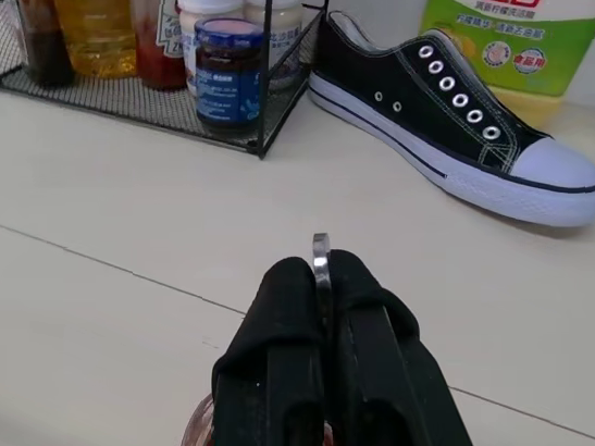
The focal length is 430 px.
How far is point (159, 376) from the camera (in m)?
0.215
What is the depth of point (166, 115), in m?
0.393
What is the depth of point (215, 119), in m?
0.358
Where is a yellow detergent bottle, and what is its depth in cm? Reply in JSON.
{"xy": [524, 26], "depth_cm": 35.4}
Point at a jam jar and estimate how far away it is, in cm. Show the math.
Location: (230, 42)
Edge pixels: (229, 19), (229, 129)
Span in the image = 129 − 19 = 110 px
Real span ≈ 8.6 cm
Distance = focal length × real span ÷ span in the image = 430 × 8.6 ÷ 110 = 33.6 cm
